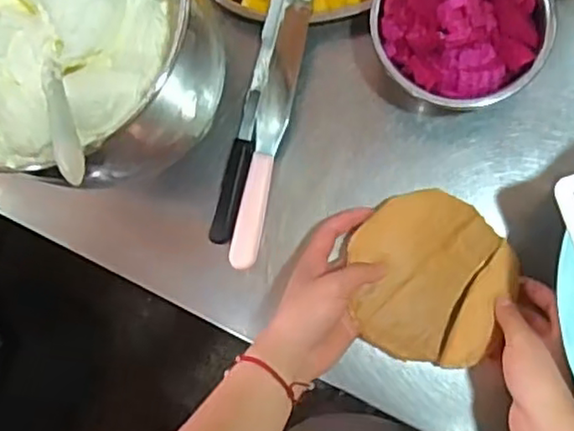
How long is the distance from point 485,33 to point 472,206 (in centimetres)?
15.8

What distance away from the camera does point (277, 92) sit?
633mm

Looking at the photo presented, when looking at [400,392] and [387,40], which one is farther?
[400,392]

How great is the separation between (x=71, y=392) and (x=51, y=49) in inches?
41.74

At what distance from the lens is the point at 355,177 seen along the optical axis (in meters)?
0.63

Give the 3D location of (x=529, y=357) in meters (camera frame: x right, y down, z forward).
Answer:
(0.184, 0.107, 0.489)

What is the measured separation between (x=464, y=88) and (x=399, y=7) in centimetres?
8.8

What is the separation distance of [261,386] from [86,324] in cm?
102.3

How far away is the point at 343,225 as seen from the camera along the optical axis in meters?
0.60

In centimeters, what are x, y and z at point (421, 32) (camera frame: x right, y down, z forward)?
(11.3, -15.4, 53.8)

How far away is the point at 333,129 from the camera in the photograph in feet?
2.10

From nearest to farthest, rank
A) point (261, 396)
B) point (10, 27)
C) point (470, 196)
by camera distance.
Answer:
point (261, 396) → point (10, 27) → point (470, 196)

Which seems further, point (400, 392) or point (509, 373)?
point (400, 392)

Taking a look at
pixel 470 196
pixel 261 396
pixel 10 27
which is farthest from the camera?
pixel 470 196

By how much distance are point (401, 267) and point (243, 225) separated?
0.15 m

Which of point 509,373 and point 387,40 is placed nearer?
point 509,373

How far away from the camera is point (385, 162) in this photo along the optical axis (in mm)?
628

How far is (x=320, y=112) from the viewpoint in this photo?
64.6 cm

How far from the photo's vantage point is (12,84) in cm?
53.7

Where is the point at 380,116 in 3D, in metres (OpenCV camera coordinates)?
(0.092, -0.097, 0.635)

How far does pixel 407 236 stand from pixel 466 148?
0.378 ft

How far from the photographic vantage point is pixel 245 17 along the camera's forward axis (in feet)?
2.13

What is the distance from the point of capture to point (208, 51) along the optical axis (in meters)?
0.52
